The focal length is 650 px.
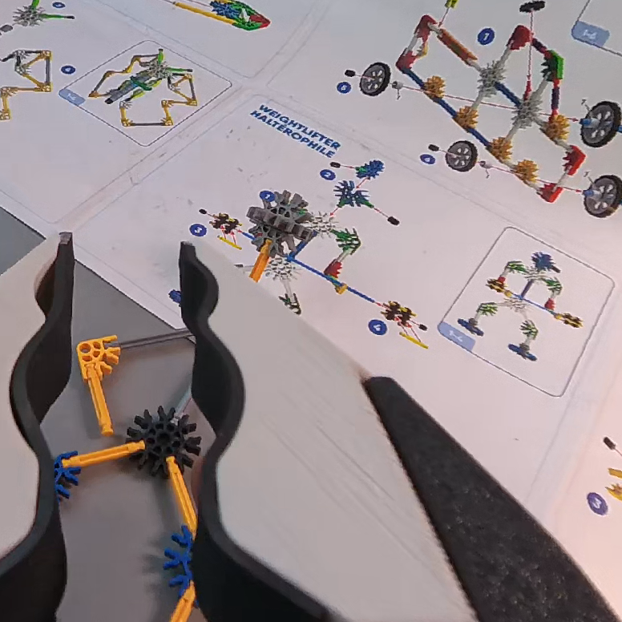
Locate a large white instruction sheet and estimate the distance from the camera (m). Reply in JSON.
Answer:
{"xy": [446, 45], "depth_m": 0.330}

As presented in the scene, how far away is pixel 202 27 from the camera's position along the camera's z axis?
0.34 metres

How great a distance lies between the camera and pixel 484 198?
31.3 centimetres

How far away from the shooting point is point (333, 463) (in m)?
0.09

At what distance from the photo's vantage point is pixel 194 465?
194 mm

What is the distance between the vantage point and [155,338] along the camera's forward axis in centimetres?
21.5

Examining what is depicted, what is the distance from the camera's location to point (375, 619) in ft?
0.22

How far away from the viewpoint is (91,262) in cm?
23.1
